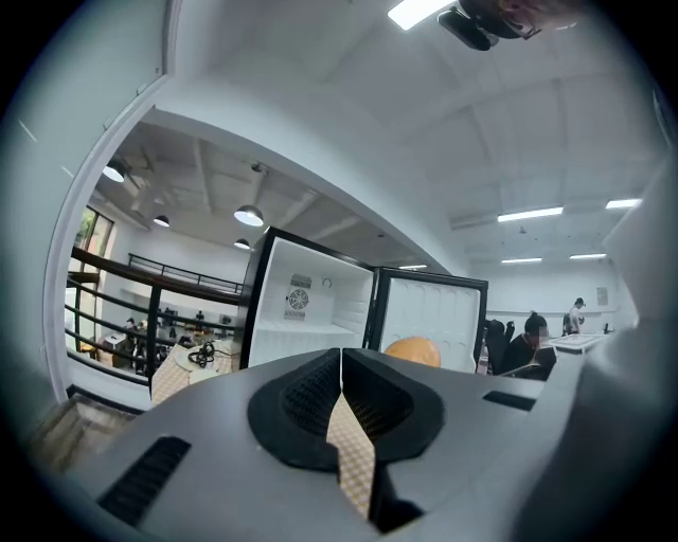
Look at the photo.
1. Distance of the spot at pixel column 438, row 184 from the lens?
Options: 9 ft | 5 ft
9 ft
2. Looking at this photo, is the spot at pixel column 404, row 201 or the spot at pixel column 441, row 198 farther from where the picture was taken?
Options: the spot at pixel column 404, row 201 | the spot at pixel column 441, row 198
the spot at pixel column 441, row 198
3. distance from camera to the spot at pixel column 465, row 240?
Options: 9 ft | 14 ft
14 ft
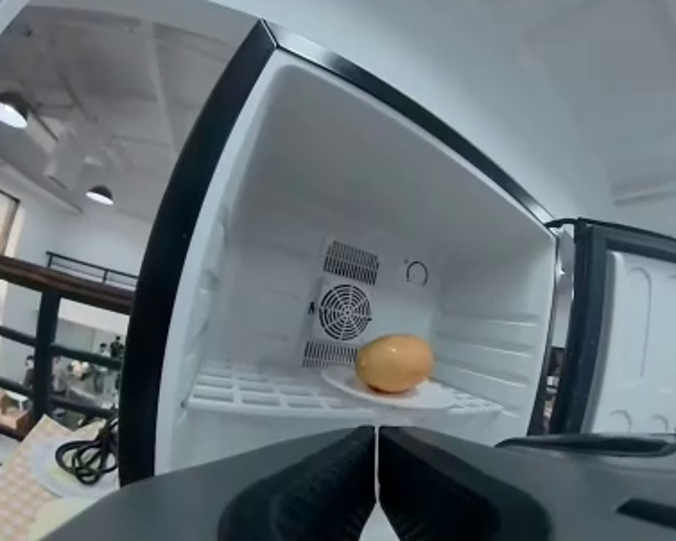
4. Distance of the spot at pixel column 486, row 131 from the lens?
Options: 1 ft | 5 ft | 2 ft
5 ft
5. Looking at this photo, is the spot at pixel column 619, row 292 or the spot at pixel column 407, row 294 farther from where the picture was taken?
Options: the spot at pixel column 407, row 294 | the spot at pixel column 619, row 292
the spot at pixel column 407, row 294
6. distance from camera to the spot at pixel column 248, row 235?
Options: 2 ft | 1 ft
1 ft
